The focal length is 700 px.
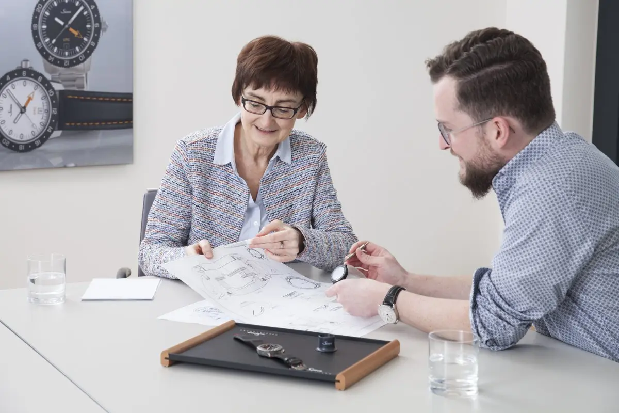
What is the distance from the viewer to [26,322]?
162cm

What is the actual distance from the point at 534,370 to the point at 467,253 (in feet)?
11.4

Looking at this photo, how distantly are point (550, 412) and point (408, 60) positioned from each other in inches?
135

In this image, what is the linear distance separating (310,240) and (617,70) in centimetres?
291

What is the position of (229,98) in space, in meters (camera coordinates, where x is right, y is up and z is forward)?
(-0.43, 0.58, 3.79)

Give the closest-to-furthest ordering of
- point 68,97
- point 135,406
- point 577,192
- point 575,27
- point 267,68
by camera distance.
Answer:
1. point 135,406
2. point 577,192
3. point 267,68
4. point 68,97
5. point 575,27

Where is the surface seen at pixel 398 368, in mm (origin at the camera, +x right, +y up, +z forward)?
(173, -314, 1354)

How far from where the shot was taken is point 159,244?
85.2 inches

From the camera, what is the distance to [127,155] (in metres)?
3.51

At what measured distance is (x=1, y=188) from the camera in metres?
3.20

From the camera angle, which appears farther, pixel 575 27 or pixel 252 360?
pixel 575 27

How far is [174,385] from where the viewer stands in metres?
1.25

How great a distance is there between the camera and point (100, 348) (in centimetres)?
145

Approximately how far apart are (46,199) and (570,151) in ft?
8.54

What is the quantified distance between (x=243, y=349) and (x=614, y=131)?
3.51 metres

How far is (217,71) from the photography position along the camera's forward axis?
12.3ft

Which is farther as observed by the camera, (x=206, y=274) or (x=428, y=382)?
(x=206, y=274)

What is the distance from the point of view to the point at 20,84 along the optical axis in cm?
315

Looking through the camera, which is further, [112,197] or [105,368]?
[112,197]

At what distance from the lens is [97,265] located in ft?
11.6

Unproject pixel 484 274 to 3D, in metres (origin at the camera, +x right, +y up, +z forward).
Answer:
(0.37, -0.14, 1.49)

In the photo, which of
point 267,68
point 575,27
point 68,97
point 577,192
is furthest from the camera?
point 575,27

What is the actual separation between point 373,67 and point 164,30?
132 cm
